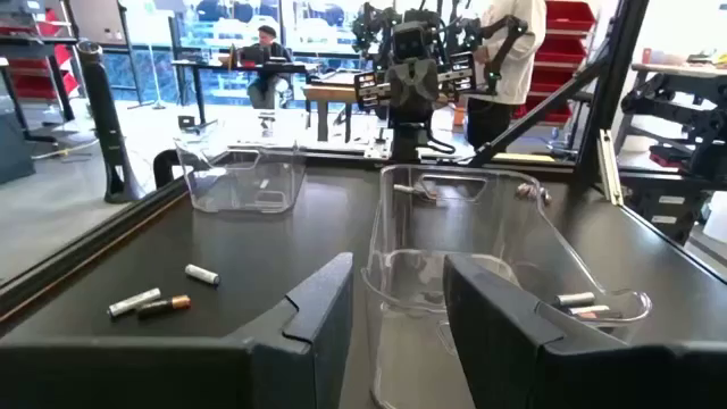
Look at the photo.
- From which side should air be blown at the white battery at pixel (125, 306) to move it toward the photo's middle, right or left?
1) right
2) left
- 2
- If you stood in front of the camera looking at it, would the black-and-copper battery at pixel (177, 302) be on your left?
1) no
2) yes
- 1
